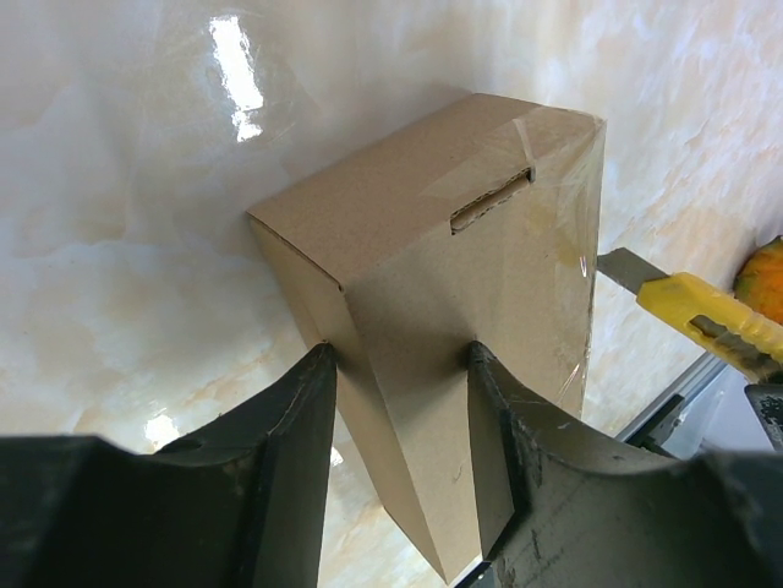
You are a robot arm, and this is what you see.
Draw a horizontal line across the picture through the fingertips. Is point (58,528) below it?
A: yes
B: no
A
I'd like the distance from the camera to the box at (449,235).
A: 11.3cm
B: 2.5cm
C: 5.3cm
A
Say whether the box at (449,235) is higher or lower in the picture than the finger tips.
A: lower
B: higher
B
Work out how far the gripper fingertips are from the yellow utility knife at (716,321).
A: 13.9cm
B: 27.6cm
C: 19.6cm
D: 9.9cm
D
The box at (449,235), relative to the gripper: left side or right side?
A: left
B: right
B
